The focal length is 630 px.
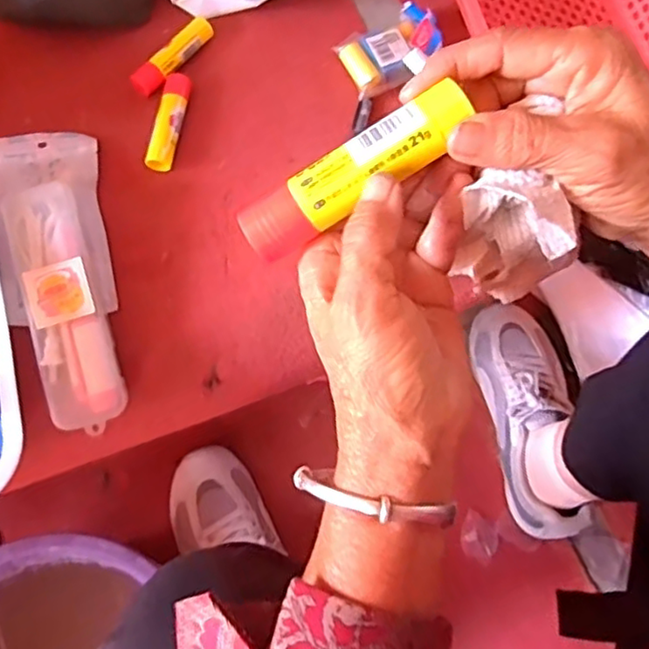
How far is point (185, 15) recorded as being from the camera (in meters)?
0.628

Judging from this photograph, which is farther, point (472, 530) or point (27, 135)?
point (472, 530)

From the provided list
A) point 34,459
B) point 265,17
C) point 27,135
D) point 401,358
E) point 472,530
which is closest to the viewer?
point 401,358

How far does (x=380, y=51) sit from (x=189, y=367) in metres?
0.373

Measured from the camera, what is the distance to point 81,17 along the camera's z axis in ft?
1.869

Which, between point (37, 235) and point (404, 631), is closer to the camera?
point (404, 631)

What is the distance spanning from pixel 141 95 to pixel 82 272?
0.203 m

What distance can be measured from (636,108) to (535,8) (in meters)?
0.531

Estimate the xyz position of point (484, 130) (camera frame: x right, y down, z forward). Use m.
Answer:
(0.059, -0.074, 0.233)

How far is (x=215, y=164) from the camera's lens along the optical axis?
0.607 m

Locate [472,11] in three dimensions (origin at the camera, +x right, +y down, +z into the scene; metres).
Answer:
(0.144, -0.307, 0.590)

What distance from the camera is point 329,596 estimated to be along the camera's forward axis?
240mm

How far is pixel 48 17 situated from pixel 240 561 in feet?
1.765

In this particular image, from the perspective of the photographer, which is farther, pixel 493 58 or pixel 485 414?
pixel 485 414

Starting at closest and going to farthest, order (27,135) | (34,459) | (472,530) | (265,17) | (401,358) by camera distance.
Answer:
(401,358) < (34,459) < (27,135) < (265,17) < (472,530)

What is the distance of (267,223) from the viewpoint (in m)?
0.249

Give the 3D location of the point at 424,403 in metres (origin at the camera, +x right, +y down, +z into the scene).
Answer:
(0.035, 0.027, 0.238)

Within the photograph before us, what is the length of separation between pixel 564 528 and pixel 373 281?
546 mm

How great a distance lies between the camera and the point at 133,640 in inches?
11.86

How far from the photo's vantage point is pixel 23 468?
1.637 feet

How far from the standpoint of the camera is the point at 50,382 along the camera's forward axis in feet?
1.722

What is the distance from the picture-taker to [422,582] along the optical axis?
0.836ft

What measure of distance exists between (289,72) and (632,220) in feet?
1.565
